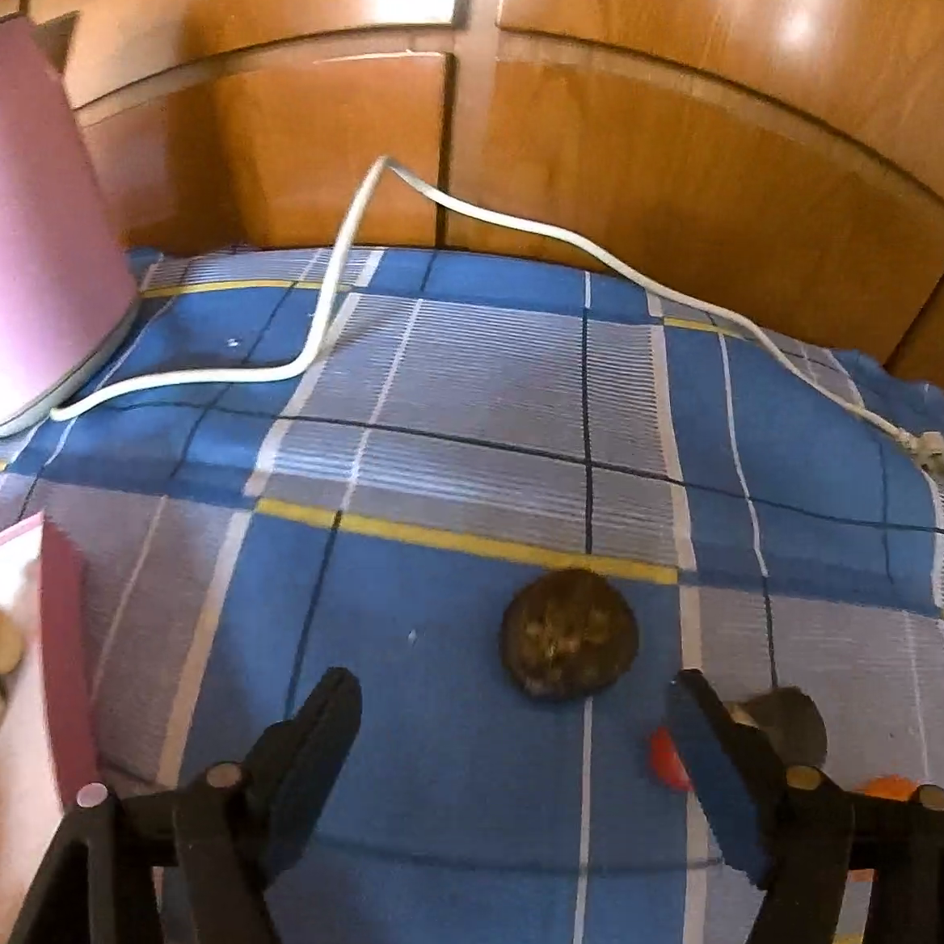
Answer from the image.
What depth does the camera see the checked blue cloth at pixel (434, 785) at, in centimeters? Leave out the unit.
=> 13.3
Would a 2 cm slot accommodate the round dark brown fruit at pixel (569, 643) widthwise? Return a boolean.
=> False
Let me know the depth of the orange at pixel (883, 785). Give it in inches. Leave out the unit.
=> 4.8
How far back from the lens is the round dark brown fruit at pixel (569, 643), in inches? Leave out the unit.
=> 5.6
